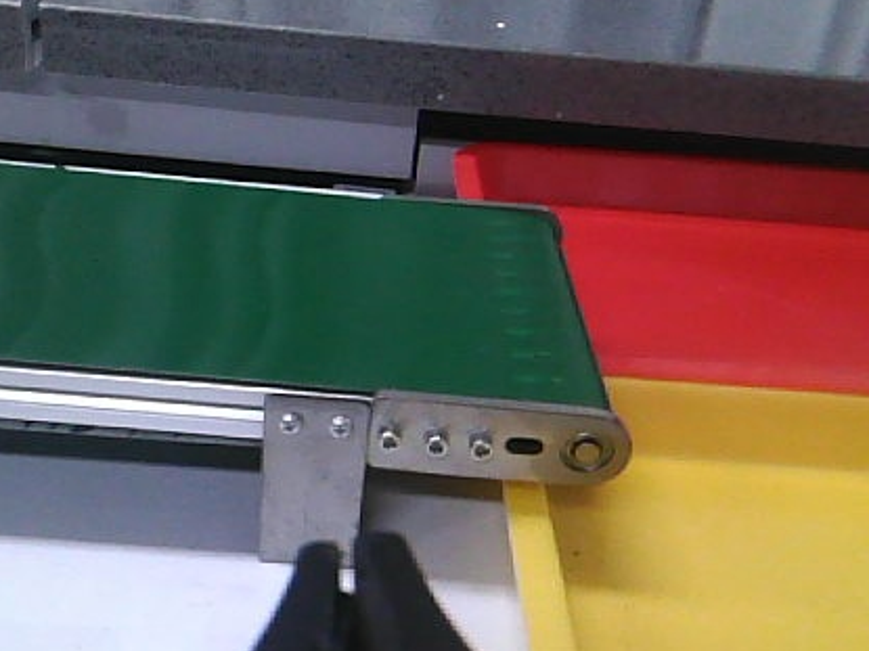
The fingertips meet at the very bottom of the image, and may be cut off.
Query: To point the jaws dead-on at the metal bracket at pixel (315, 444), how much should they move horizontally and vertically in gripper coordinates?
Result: 1 inch to the left, 3 inches down
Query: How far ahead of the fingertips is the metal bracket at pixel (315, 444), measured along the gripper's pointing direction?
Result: 8 inches
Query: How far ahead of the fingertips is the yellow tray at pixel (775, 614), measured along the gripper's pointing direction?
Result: 8 inches
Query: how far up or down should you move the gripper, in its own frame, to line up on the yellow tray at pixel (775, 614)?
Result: 5 inches down
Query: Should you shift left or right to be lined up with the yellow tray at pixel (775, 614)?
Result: right
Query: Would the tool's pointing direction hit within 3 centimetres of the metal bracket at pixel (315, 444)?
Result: nope
